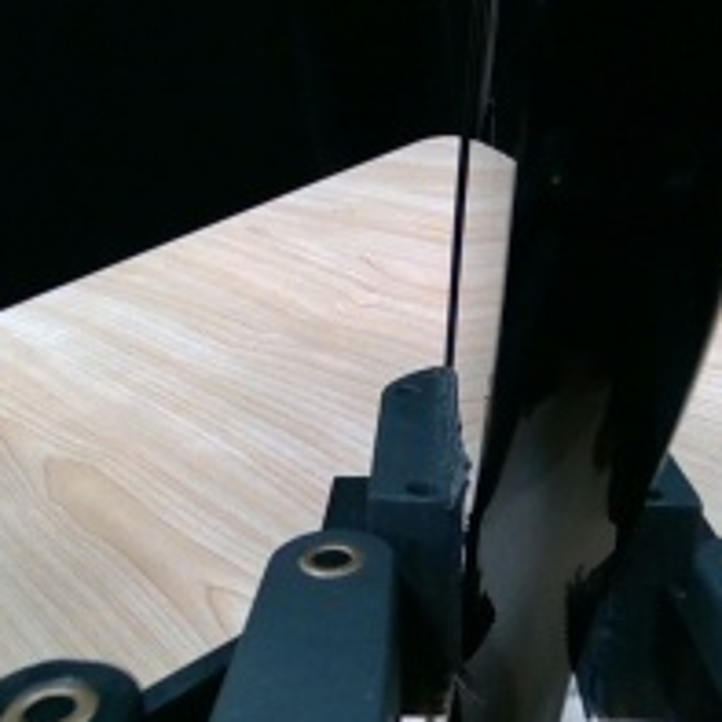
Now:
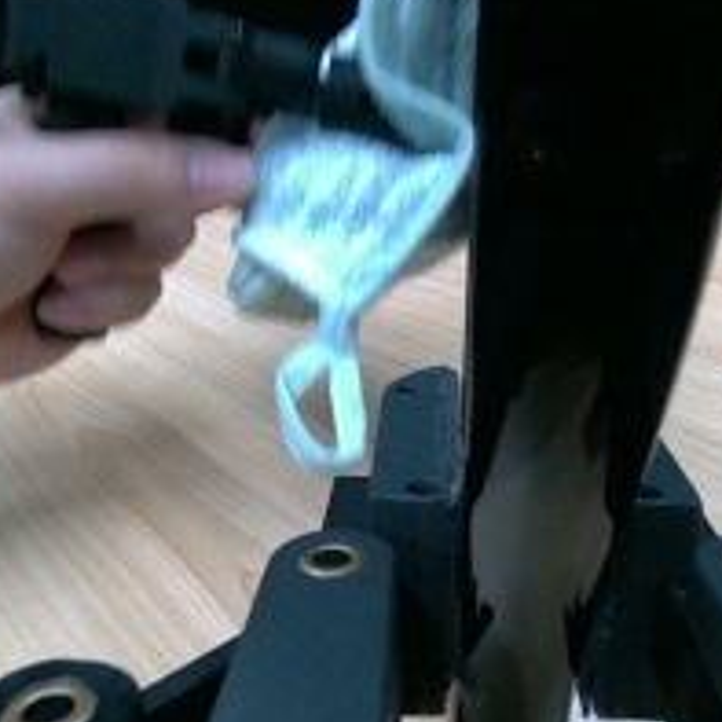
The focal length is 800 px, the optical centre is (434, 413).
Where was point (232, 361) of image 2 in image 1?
[194, 385]
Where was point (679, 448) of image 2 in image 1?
hidden
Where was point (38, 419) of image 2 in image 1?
[3, 453]
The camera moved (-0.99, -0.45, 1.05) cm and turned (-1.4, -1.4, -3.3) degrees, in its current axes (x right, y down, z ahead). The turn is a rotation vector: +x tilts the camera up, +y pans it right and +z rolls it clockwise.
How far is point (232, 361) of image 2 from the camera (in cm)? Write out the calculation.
Match in image 1: (194, 385)
Lens distortion: small
Without the rotation = (194, 385) rotated by (1.4, 1.4, 3.3) degrees = (217, 353)
Disparity in x = 217 − 232 = -15 px
Pixels from centre = 217 − 434 = -217 px
Depth = (focal length × move right − pixels from centre × move ahead) / disparity = (800 × (-0.99) − (-217) × 1.05) / (-15) = (-792 − (-227.85)) / (-15) = -564.15 / (-15) = 37.6 cm
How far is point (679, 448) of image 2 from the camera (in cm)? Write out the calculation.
Match in image 1: hidden, so can't triangulate
Depth by eye ≈ 29.3 cm
